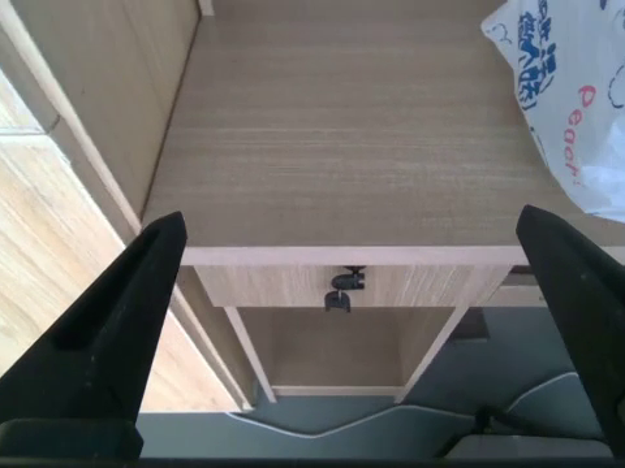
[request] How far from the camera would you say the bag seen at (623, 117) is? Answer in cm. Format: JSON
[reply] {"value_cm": 27}
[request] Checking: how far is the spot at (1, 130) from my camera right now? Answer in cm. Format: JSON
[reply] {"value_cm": 25}
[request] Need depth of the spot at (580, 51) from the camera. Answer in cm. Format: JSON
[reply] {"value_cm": 31}
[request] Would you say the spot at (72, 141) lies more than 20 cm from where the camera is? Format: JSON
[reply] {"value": true}
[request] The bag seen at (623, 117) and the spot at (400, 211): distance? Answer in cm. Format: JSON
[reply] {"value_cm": 16}
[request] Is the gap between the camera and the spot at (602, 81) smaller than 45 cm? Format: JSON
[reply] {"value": true}
